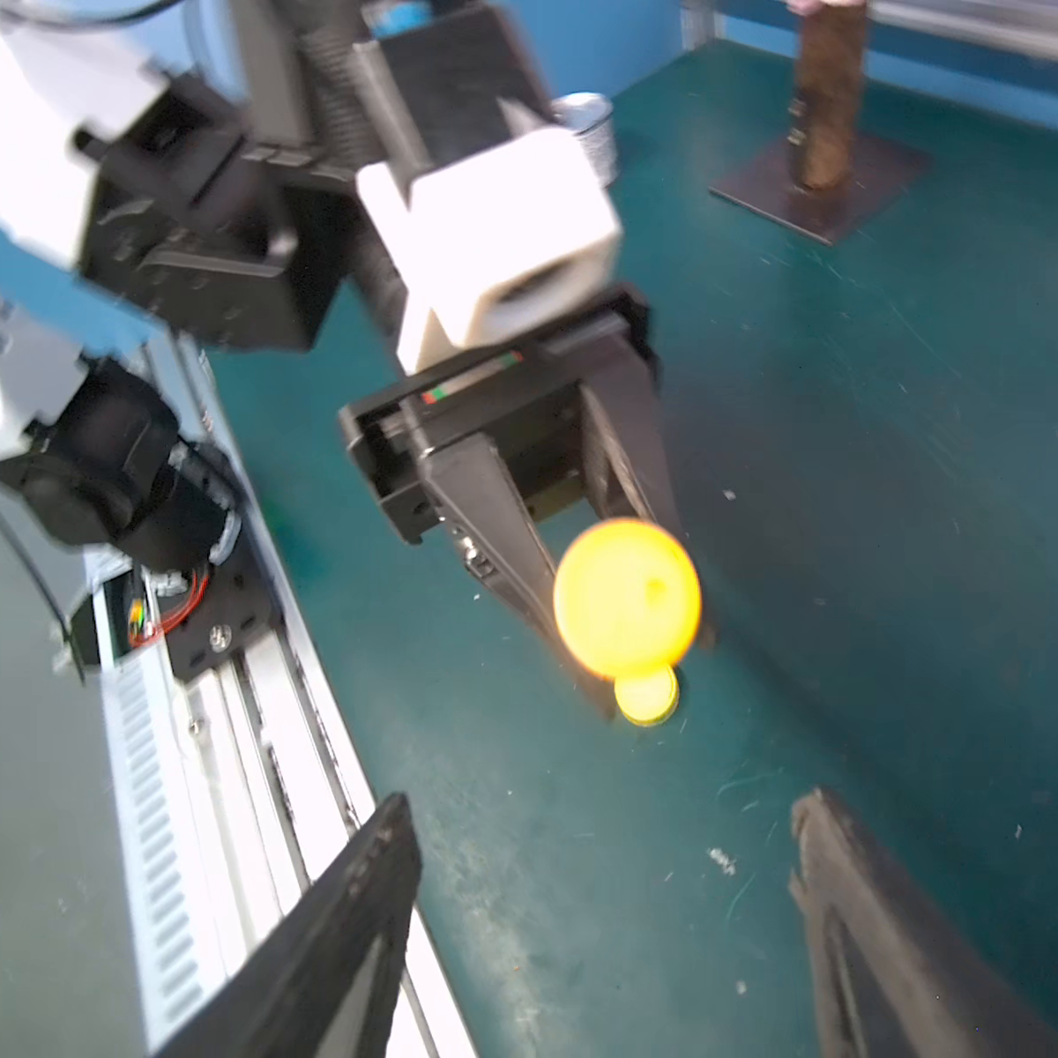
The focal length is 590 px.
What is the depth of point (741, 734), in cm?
30.4
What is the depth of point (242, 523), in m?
0.446
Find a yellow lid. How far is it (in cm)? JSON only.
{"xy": [626, 585], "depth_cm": 13.5}
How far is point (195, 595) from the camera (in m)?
0.413
